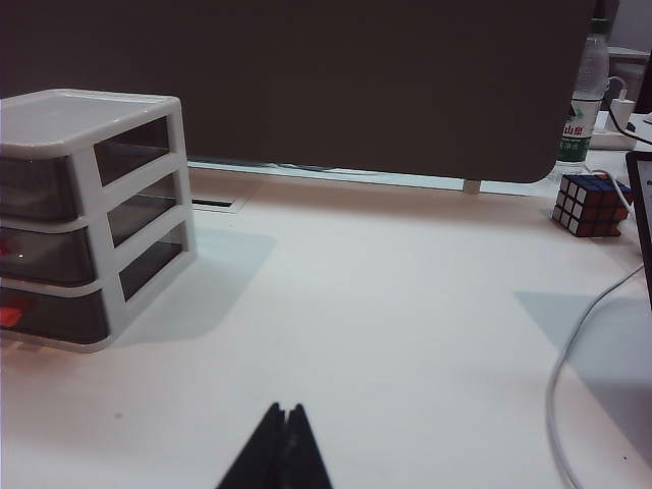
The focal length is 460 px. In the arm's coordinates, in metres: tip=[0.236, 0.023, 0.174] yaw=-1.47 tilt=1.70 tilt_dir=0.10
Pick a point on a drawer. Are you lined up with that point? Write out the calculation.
Drawer: at (93, 214)
Where the gripper would land, going straight down: below the picture
Offset right in the picture ~ -0.156 m
Offset up in the picture ~ 0.224 m
Picture right, in the arm's axes = (cos(yaw), sin(yaw)) = (cos(-1.47), sin(-1.47)) = (0.101, -0.995)
Picture up, in the arm's axes = (-sin(yaw), cos(yaw)) = (0.995, 0.101)
Move = offset right * picture right + offset up * picture up = -0.156 * (0.101, -0.995) + 0.224 * (0.995, 0.101) = (0.207, 0.178) m
Target = tip + move = (0.236, 0.023) + (0.207, 0.178) = (0.443, 0.201) m
Distance to move = sqrt(0.207**2 + 0.178**2) = 0.273 m
Lined up (within 0.02 m)? 0.273 >= 0.02, so no
